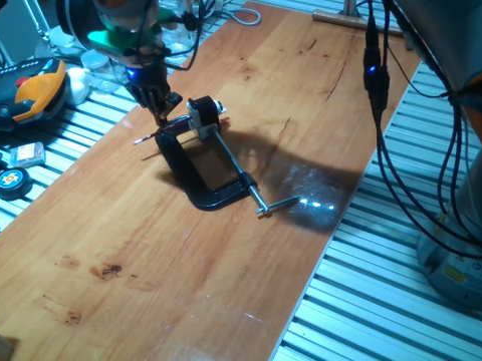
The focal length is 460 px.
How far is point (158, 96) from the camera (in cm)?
89.8
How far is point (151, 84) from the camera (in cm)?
85.8
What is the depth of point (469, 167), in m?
0.70
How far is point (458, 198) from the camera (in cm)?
70.5
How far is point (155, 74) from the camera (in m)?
0.85
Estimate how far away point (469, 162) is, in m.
0.70
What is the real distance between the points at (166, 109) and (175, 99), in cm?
3.8
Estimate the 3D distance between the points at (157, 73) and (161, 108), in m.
0.10
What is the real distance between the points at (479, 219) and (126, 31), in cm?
62.6
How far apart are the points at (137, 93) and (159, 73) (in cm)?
10.6
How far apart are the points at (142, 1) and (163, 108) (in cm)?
24.9
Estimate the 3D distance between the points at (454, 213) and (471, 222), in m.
0.03
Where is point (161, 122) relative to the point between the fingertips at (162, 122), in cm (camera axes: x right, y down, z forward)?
0.3, 0.3, -2.0
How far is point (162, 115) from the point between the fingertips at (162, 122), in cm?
3.6
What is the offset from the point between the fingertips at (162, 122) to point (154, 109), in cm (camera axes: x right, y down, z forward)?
-0.8, -2.3, -3.2
